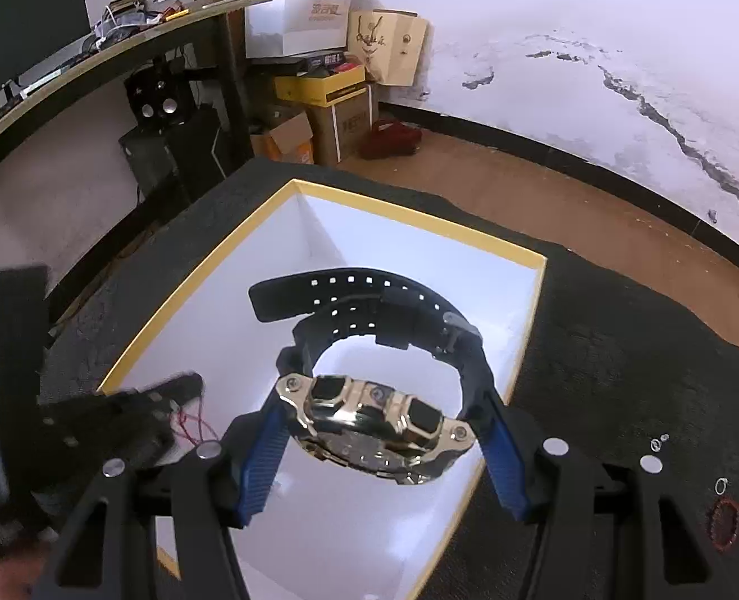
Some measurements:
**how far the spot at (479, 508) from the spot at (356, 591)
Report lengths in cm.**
11.7 cm

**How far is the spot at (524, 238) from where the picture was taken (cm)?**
41.1 cm

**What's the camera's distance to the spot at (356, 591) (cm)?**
18.9 cm

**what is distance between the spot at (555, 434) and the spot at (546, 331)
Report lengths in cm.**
11.0 cm

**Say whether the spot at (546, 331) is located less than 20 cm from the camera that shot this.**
no

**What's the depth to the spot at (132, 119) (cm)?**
89.2 cm

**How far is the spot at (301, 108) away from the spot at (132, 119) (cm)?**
64.3 cm

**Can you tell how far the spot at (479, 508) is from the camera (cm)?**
22.6 cm

